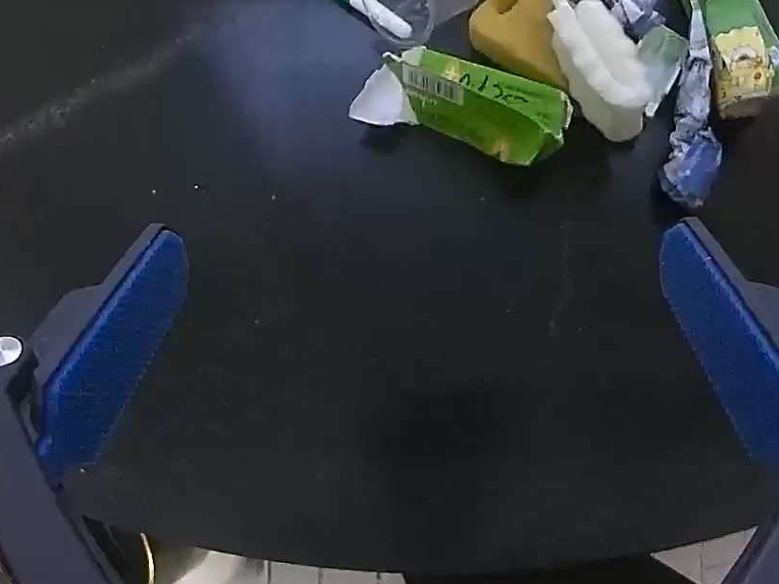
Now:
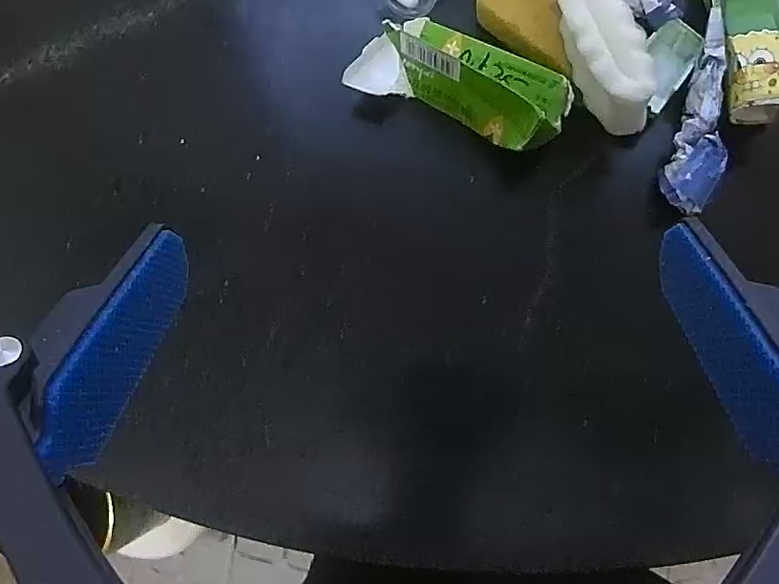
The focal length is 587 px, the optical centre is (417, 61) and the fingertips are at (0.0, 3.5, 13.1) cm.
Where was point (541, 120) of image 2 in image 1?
[546, 135]
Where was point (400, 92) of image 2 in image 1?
[406, 120]
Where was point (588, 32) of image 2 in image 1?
[582, 47]
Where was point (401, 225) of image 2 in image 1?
[420, 248]
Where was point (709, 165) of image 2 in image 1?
[706, 160]
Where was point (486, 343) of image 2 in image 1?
[510, 351]
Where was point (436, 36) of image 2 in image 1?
[435, 63]
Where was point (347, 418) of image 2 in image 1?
[369, 438]
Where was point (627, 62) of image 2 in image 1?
[622, 72]
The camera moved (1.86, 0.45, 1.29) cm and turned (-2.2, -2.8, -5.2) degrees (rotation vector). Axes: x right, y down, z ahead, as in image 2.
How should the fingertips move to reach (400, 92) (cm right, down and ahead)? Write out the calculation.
In image 1: (406, 120)
Lens distortion: small
Corrected for the turn = (406, 120) rotated by (2.2, 2.8, 5.2) degrees = (430, 97)
Disparity in x = 430 - 400 = 30 px
Pixels from centre = 430 - 417 = 13 px
Depth = (focal length * move right - pixels from centre * move ahead) / disparity = (587 * 1.86 - 13 * 1.29) / 30 = (1091.82 - 16.77) / 30 = 1075.05 / 30 = 35.8 cm
Right of the camera = (x - centre x) * depth / focal length = (400 - 417) * 35.8 / 587 = -1.0 cm
Down from the camera = (y - centre y) * depth / focal length = (92 - 61) * 35.8 / 587 = 1.9 cm
From the fingertips = (right, down, depth) - fingertips = (-1.0, 1.9, 35.8) - (0.0, 3.5, 13.1) = (-1.0, -1.6, 22.7) cm
Between the fingers? no
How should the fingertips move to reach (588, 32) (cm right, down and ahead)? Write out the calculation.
In image 1: (582, 47)
Lens distortion: small
Corrected for the turn = (582, 47) rotated by (2.2, 2.8, 5.2) degrees = (615, 41)
Disparity in x = 615 - 588 = 27 px
Pixels from centre = 615 - 417 = 198 px
Depth = (focal length * move right - pixels from centre * move ahead) / disparity = (587 * 1.86 - 198 * 1.29) / 27 = (1091.82 - 255.42) / 27 = 836.4 / 27 = 31.0 cm
Right of the camera ~ 9.3 cm
Down from the camera ~ -1.6 cm
From the fingertips = (right, down, depth) - fingertips = (9.3, -1.6, 31.0) - (0.0, 3.5, 13.1) = (9.3, -5.1, 17.9) cm
Between the fingers? no
